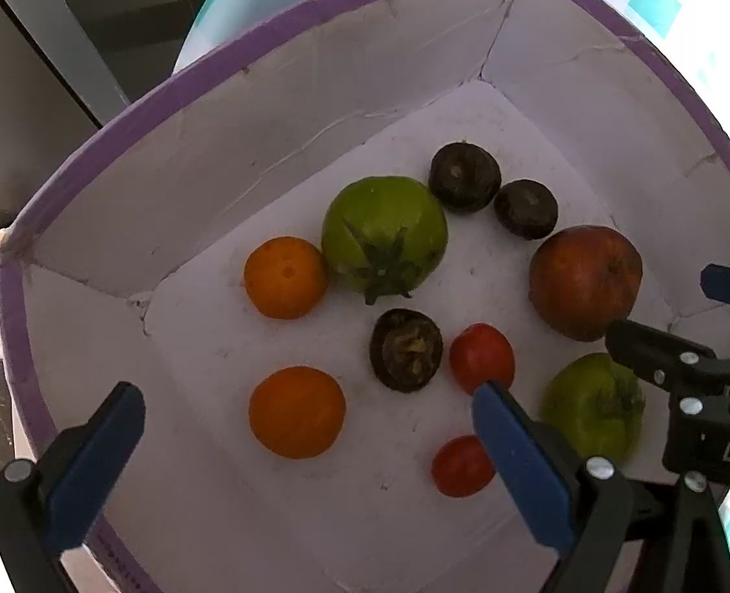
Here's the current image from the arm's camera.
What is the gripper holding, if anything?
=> Nothing
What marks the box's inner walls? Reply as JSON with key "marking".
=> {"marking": "cracks and creases"}
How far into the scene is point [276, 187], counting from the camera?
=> 22.2 centimeters.
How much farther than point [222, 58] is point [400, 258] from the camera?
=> 5.5 centimeters.
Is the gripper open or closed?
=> The gripper is open.
